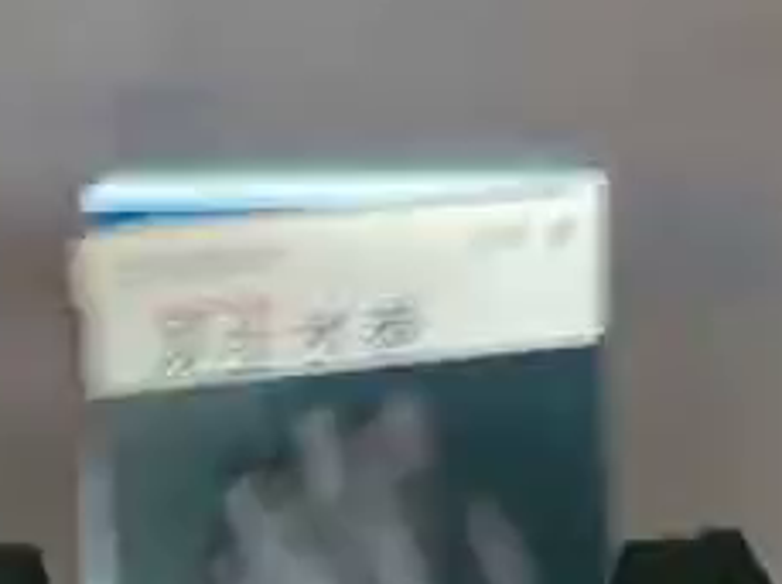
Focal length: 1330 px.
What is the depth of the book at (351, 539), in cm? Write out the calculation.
Real size: about 17.2 cm
Endpoints: (83, 543), (609, 537)
Apparent size = sqrt((609 - 83)^2 + (543 - 537)^2) = 526 px
Distance = focal length * real size / apparent size = 1330 * 17.2 / 526 = 43.5 cm
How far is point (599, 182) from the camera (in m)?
0.45
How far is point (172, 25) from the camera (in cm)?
46.0
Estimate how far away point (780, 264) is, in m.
0.51
